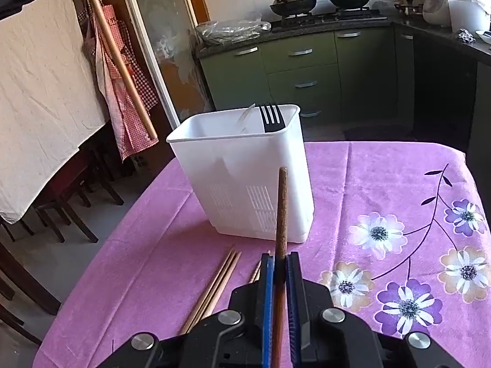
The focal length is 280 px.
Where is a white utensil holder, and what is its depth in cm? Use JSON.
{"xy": [246, 179], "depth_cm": 28.7}
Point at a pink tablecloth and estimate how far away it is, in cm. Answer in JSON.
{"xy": [390, 179], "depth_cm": 39.2}
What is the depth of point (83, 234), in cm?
170.4
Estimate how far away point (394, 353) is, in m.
0.067
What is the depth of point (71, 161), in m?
1.471
